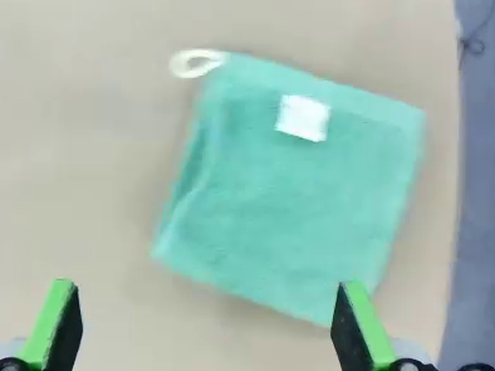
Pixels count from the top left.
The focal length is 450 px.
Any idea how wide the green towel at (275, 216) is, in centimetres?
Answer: 16.7
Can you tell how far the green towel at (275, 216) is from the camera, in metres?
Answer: 0.317
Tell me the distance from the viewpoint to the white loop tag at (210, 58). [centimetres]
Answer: 35.7
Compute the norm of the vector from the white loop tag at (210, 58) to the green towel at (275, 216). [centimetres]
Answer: 13.5
